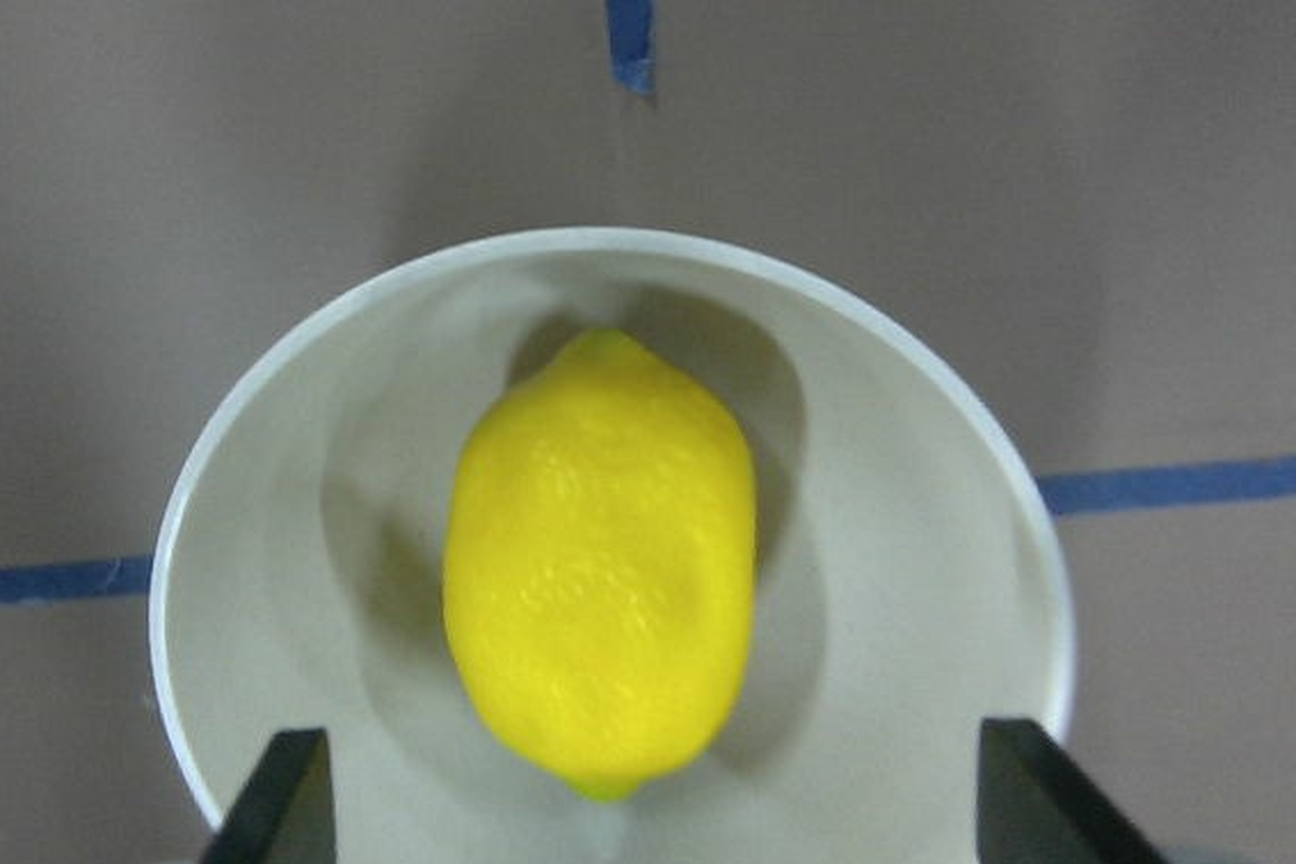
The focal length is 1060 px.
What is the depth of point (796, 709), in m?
0.236
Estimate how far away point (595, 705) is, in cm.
18.9
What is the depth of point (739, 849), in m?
0.220
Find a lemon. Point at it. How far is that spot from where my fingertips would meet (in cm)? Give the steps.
Where the fingertips would meet: at (647, 748), depth ≈ 16.0 cm
Lemon: at (597, 554), depth ≈ 18.1 cm
Ahead = object depth − fingertip depth = 18.1 − 16.0 = 2.1 cm
Right of the fingertips ≈ -0.7 cm
Down from the fingertips ≈ -2.6 cm
Total distance = √(ahead² + right² + down²) = √(2.1² + (-0.7)² + (-2.6)²) = 3.4 cm
